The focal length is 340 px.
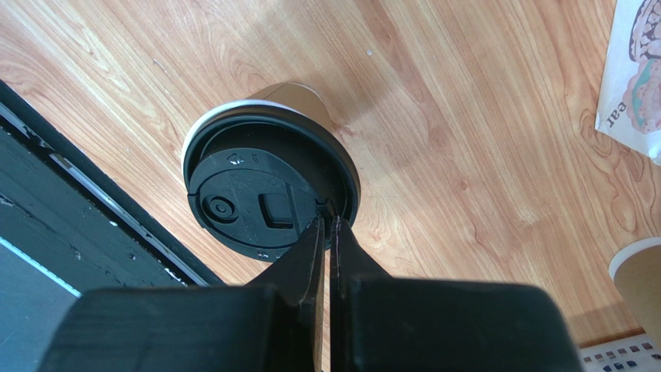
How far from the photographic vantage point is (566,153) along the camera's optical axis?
0.257m

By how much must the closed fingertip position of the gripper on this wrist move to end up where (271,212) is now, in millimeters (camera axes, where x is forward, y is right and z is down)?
(8, -25, -4)

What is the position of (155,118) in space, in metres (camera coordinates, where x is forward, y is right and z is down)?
(0.271, -0.139, -0.053)

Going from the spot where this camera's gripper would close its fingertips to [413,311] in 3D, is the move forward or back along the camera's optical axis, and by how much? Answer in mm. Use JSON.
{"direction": "back", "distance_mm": 117}

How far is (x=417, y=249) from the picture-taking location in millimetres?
316

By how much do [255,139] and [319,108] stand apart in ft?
0.323

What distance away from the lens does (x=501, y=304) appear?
3.2 cm

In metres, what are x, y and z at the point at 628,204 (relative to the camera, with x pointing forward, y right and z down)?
(0.275, 0.250, 0.018)

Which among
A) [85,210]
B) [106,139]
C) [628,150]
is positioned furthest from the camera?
[85,210]

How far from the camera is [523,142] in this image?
0.255 meters

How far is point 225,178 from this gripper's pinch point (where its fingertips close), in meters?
0.048

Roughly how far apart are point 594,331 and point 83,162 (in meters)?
0.541

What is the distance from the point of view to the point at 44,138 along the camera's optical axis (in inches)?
11.58

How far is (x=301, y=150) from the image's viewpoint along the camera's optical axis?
0.144 metres

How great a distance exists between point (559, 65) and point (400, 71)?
0.107 m

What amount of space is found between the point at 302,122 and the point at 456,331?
12.2 cm

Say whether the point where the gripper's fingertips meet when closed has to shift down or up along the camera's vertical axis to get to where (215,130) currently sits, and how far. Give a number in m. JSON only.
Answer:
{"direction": "up", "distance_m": 0.042}

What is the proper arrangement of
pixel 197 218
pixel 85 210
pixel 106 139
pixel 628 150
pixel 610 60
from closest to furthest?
pixel 197 218
pixel 610 60
pixel 628 150
pixel 106 139
pixel 85 210

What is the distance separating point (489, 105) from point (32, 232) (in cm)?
44.5

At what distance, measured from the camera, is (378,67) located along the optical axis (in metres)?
0.236

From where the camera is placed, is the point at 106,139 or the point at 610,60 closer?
the point at 610,60

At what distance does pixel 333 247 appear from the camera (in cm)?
10.5

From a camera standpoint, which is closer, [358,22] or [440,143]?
[358,22]

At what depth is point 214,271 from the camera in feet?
1.166

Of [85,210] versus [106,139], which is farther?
[85,210]

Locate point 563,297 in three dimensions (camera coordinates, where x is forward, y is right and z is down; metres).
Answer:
(0.332, 0.238, 0.114)

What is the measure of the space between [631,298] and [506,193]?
0.449 feet
